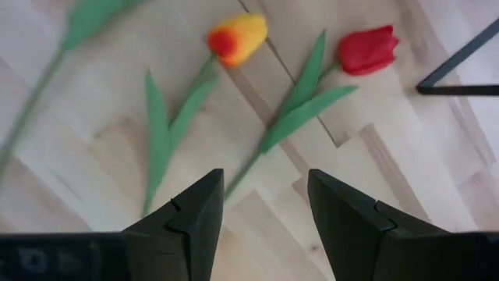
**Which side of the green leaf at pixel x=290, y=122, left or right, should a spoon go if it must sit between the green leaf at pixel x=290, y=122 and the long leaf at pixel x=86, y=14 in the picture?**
left

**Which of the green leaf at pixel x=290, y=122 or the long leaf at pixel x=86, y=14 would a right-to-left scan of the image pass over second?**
the long leaf

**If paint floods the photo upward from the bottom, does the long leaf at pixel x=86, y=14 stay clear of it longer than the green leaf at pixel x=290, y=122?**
yes

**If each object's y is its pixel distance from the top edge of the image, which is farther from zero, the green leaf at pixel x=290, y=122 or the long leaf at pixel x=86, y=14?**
the green leaf

